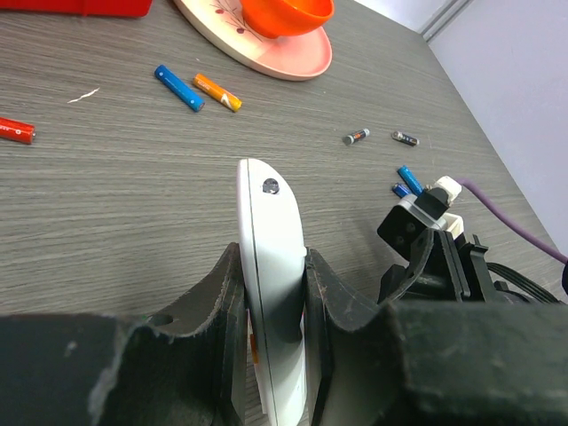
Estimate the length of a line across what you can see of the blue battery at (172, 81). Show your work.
True size ≈ 4.3 cm
Endpoints: (157, 68), (201, 107)
Size in the image = √((201 − 157)² + (107 − 68)²) = 59 px
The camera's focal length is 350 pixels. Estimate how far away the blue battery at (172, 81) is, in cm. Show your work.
Distance from the camera = focal length × true size / size in the image = 350 × 4.3 / 59 = 25.5 cm
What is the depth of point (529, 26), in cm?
61.8
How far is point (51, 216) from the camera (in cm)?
18.0
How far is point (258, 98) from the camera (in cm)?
32.4
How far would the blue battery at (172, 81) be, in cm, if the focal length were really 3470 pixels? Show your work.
Distance from the camera = focal length × true size / size in the image = 3470 × 4.3 / 59 = 252.9 cm
